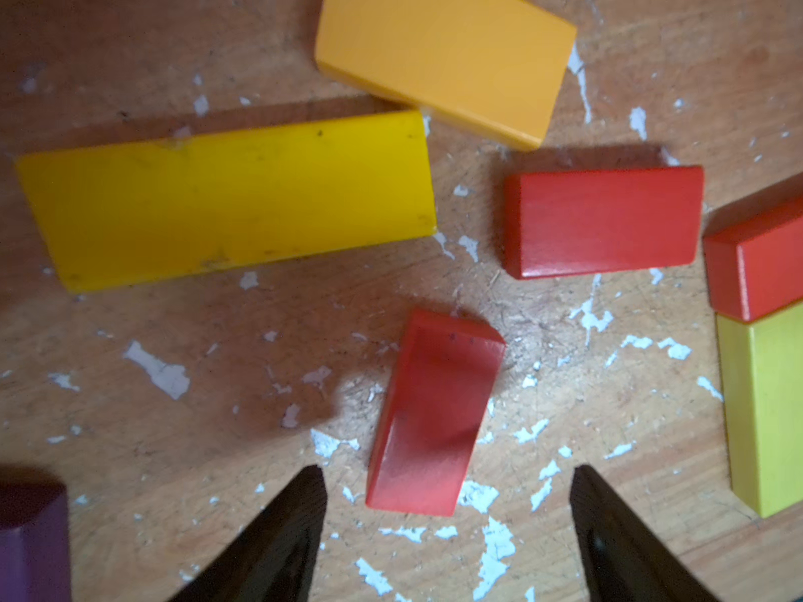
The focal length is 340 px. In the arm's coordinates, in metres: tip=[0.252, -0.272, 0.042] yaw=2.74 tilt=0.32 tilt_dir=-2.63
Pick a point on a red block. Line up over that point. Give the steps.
Red block: pixel (452, 352)
Spot straight below the gripper: (438, 450)
Gap right in the image: about 0.004 m
Gap up in the image: about 0.031 m
Image right, in the arm's axes = (cos(yaw), sin(yaw)) = (cos(2.74), sin(2.74)) = (-0.920, 0.391)
Image up, in the arm's axes = (-sin(yaw), cos(yaw)) = (-0.391, -0.920)
Move = gap right * image right + gap up * image up = 0.004 * (-0.920, 0.391) + 0.031 * (-0.391, -0.920) = (-0.016, -0.027) m
New position = tip + move = (0.252, -0.272) + (-0.016, -0.027) = (0.236, -0.299) m
Length of the move = sqrt((-0.016)^2 + (-0.027)^2) = 0.031 m
Already lined up (within 0.02 m)? 0.031 >= 0.02, so no
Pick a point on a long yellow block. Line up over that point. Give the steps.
Long yellow block: pixel (154, 209)
Spot straight below the gripper: (438, 450)
Gap right in the image: about -0.067 m
Gap up in the image: about 0.070 m
Image right, in the arm's axes = (cos(yaw), sin(yaw)) = (cos(2.74), sin(2.74)) = (-0.920, 0.391)
Image up, in the arm's axes = (-sin(yaw), cos(yaw)) = (-0.391, -0.920)
Move = gap right * image right + gap up * image up = -0.067 * (-0.920, 0.391) + 0.070 * (-0.391, -0.920) = (0.034, -0.091) m
New position = tip + move = (0.252, -0.272) + (0.034, -0.091) = (0.286, -0.363) m
Length of the move = sqrt(0.034^2 + (-0.091)^2) = 0.097 m
Already lined up (within 0.02 m)? 0.097 >= 0.02, so no
